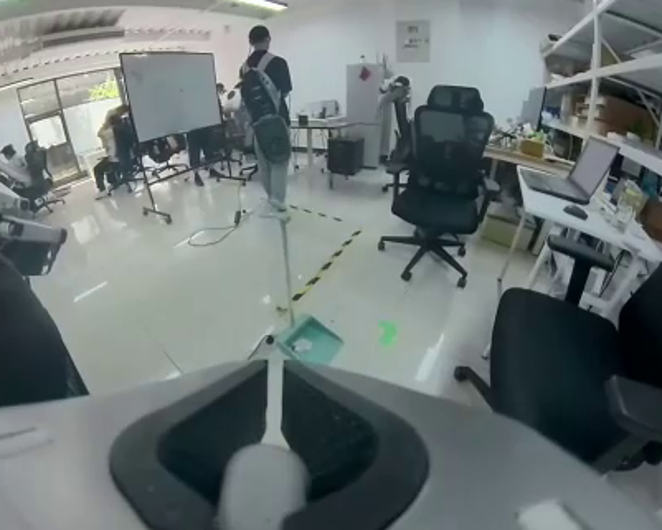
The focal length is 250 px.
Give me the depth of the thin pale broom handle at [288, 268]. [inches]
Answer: Around 39 inches.
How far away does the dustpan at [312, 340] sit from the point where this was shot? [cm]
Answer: Estimated at 122 centimeters.
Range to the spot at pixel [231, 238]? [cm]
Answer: Estimated at 197 centimeters.
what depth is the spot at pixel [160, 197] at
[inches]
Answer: Looks like 111 inches.
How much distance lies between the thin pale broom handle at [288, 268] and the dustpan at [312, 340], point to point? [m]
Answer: Looks like 0.44 meters.
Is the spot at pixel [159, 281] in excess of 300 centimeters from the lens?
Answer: No
